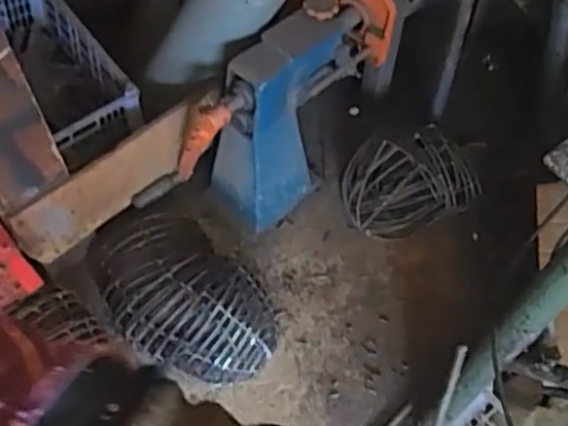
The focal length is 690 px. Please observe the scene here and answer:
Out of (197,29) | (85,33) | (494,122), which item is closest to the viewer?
(197,29)

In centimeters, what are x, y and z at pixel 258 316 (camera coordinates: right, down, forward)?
(-4.5, 19.9, 135.7)

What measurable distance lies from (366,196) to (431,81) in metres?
0.338

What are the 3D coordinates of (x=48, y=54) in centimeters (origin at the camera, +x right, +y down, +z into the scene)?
(-52.7, -35.9, 160.3)

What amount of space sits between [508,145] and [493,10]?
37.5cm

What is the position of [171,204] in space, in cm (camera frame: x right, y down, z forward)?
(-23.9, -2.0, 153.1)

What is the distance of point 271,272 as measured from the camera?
5.021 ft

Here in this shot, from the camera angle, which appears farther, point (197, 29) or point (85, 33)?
point (85, 33)

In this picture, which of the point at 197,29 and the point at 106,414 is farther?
the point at 197,29

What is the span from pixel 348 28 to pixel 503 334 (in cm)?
79.1

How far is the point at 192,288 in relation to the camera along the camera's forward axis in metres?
1.335

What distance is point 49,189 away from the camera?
131.7 centimetres

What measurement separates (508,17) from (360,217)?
28.46 inches

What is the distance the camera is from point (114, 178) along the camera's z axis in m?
1.390

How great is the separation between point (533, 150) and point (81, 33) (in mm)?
1181

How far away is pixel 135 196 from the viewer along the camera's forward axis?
1472 millimetres

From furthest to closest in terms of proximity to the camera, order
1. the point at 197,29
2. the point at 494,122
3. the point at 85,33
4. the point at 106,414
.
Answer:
the point at 494,122
the point at 85,33
the point at 197,29
the point at 106,414

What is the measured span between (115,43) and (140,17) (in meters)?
0.175

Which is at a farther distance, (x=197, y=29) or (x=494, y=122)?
(x=494, y=122)

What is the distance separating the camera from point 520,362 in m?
0.923

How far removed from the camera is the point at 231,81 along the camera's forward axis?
131.5 cm

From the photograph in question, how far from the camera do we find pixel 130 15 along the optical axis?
6.136 ft

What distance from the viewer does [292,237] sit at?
159.9 cm
